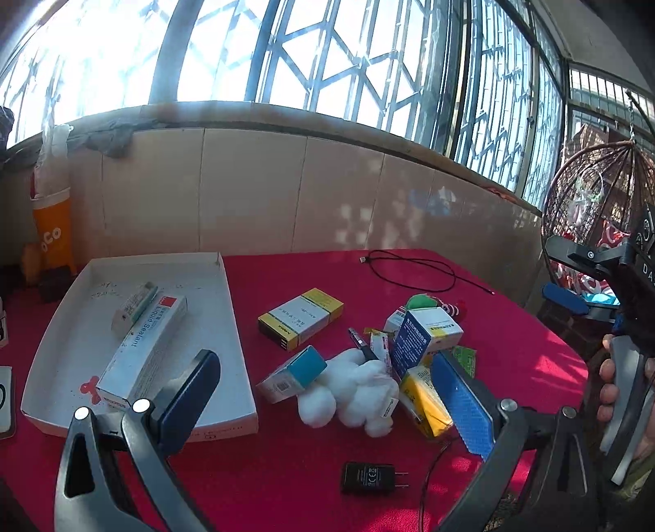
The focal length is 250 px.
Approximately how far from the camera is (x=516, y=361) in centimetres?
31.9

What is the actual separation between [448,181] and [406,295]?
0.447m

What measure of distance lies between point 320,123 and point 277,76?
0.255m

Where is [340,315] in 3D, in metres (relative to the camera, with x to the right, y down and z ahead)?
(0.024, 0.058, 0.377)

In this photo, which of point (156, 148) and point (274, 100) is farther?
point (274, 100)

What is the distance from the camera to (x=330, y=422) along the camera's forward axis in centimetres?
21.6

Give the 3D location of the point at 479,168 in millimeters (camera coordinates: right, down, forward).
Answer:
(810, -566, 1053)

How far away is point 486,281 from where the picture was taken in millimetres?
1125

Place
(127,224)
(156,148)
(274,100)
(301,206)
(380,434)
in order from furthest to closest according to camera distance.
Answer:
(274,100) > (301,206) > (127,224) > (156,148) > (380,434)

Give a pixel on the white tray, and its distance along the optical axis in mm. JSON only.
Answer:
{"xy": [229, 310], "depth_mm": 297}

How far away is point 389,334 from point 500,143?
4.793 ft

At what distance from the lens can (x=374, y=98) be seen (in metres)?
0.675

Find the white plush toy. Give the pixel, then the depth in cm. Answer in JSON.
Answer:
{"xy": [356, 388], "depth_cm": 20.8}

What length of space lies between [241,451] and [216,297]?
23.7 centimetres

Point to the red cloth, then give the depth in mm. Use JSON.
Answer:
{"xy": [511, 327], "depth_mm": 405}

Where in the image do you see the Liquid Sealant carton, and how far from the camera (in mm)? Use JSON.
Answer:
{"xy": [143, 352], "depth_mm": 200}

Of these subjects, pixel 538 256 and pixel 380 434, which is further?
pixel 538 256

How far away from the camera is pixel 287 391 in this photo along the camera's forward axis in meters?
0.198

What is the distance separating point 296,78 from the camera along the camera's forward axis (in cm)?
55.9

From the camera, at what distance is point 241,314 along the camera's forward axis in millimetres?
338

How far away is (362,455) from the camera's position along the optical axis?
0.186 metres

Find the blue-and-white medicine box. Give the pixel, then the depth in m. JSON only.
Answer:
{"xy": [421, 335], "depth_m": 0.246}

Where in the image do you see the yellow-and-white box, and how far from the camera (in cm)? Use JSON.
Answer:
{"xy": [301, 317], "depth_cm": 32.2}
